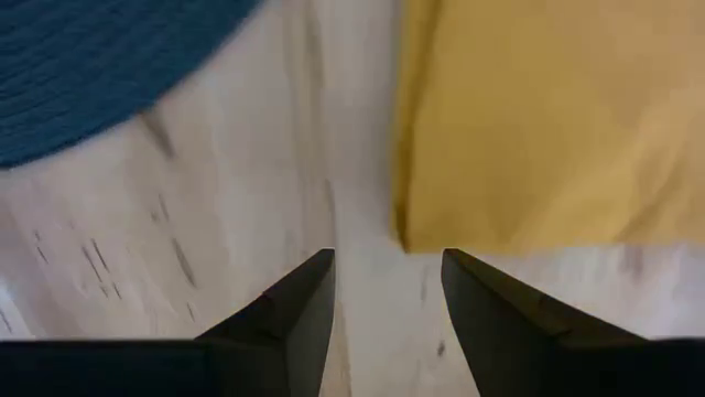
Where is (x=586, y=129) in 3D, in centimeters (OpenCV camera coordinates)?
(9.5, -2.9, 14.4)

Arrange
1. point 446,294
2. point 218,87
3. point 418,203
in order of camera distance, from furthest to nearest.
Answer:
1. point 418,203
2. point 218,87
3. point 446,294

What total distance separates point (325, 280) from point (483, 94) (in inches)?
3.70

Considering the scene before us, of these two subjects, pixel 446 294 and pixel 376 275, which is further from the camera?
pixel 376 275

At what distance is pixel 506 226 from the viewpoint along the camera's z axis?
155mm

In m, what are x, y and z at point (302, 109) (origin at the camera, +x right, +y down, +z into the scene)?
(-0.019, -0.033, 0.128)

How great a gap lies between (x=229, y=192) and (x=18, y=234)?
0.08 m

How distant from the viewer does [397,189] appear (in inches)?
5.65

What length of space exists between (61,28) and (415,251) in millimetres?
147

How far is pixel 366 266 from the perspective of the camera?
156mm

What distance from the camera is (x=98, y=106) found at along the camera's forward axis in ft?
0.39

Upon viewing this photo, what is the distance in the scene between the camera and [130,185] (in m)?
0.13

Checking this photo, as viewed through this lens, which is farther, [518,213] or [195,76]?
[518,213]

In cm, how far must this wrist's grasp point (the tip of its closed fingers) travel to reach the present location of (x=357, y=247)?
4.4

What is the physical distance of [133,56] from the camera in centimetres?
11.5

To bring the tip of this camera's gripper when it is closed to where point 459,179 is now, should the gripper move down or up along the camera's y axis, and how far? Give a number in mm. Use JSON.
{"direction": "up", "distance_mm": 27}

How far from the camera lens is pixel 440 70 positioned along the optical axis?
12.7 cm

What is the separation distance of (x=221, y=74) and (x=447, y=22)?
0.262ft

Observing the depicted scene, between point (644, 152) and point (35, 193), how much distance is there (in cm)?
24.4

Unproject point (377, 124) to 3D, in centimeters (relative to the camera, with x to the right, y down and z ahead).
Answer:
(0.8, -2.9, 13.4)

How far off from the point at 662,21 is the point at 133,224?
215mm

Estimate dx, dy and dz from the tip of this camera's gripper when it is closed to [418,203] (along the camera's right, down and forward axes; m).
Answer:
(0.015, -0.018, 0.037)

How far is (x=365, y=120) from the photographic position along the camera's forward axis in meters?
0.13

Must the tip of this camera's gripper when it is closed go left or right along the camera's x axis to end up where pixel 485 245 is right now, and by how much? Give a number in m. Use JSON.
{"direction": "right", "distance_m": 0.047}

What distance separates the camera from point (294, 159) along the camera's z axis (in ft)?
0.44

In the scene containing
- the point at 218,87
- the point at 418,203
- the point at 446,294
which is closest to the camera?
the point at 446,294
